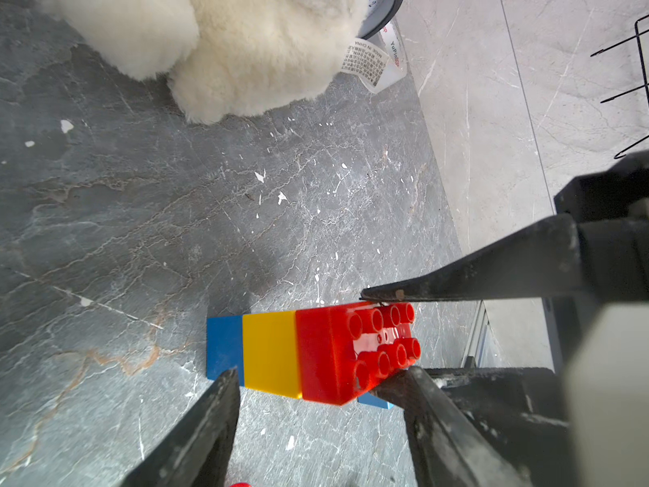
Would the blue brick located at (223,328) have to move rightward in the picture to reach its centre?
yes
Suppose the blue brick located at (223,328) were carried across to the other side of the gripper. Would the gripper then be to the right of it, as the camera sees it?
no
